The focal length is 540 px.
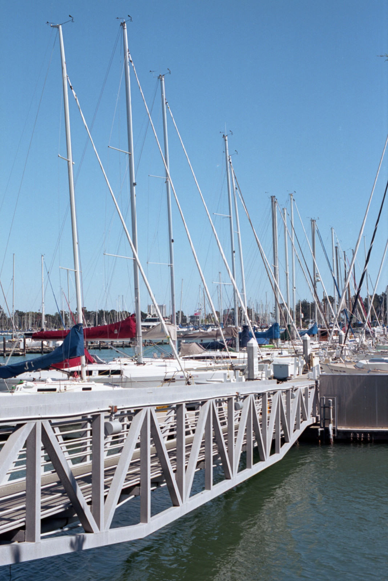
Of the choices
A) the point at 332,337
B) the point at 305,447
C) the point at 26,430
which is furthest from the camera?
the point at 332,337

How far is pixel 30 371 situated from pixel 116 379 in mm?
4126

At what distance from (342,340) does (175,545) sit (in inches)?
1062

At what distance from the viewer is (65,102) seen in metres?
24.0

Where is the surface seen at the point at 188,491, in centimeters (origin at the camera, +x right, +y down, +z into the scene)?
(-10, 368, 986)

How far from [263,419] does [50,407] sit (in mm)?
9450

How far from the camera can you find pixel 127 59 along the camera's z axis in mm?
28969

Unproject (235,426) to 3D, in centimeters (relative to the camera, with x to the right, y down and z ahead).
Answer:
(123, 404, 1606)

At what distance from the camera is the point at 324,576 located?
10328 millimetres

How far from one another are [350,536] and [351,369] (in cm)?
1507

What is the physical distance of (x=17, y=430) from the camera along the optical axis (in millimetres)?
5988

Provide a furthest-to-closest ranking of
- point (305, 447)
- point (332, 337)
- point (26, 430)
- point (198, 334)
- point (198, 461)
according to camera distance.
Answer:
point (198, 334) → point (332, 337) → point (305, 447) → point (198, 461) → point (26, 430)

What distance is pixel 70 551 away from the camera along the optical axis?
7004 millimetres

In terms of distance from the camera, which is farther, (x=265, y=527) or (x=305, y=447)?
(x=305, y=447)

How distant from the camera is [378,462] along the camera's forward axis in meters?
18.2

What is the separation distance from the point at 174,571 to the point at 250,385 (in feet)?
15.6

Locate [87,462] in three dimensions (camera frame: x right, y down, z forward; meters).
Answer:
(-1.81, 2.94, 9.21)

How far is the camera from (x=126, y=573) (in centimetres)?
1033

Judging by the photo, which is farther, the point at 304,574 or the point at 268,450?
the point at 268,450

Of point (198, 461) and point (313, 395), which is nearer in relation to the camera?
point (198, 461)

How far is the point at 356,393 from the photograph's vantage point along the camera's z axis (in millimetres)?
20969

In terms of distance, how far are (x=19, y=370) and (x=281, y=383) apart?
1070 cm

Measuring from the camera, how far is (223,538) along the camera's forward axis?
1210cm
